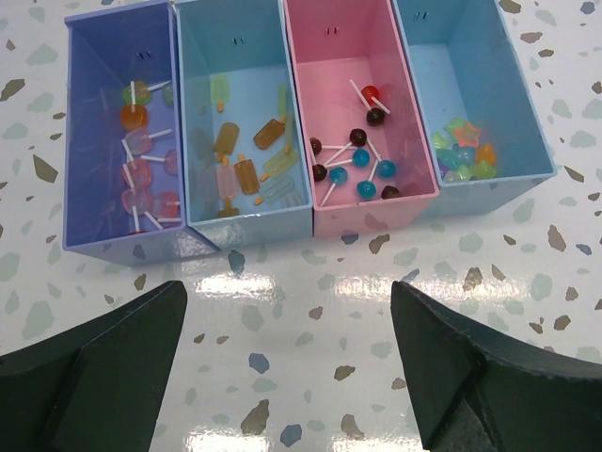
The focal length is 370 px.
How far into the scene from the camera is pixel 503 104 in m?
0.256

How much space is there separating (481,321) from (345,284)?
100 millimetres

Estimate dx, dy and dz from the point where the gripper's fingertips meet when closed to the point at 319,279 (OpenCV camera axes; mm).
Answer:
(17, 13, 124)

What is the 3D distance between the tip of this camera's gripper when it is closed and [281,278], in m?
0.126

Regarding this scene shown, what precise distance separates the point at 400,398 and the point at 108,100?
0.312 m

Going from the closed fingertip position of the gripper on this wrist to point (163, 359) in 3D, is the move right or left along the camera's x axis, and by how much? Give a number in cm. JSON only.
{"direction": "left", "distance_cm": 4.1}

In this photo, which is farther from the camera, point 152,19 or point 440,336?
point 152,19

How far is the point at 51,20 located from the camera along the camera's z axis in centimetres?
34.6

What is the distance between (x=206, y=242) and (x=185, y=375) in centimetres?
9.5

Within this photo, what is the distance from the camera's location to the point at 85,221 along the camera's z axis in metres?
0.232

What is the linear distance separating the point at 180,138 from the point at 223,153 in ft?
0.234

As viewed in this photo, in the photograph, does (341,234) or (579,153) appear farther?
(579,153)

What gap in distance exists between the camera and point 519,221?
281 millimetres

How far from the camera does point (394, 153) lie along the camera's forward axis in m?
0.278

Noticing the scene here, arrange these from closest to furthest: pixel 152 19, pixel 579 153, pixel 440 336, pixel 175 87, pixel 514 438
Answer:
pixel 514 438
pixel 440 336
pixel 175 87
pixel 152 19
pixel 579 153

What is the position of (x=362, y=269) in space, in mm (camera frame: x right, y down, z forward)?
(41, 30, 273)

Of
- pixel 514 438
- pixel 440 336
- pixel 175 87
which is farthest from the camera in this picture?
pixel 175 87

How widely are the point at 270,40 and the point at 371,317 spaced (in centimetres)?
23.1

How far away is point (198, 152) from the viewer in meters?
0.251

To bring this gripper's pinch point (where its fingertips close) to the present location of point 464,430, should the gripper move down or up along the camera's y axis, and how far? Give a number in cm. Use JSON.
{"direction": "down", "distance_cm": 2.1}

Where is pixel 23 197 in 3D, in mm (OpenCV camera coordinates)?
(-231, -26, 295)

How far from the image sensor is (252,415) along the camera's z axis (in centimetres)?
24.7

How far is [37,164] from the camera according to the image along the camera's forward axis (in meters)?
0.303

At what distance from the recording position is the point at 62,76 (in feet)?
1.075

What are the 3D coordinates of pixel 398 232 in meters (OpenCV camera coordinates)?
(0.070, 0.002, 0.281)

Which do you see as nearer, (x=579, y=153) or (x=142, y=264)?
(x=142, y=264)

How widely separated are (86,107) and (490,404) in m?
0.291
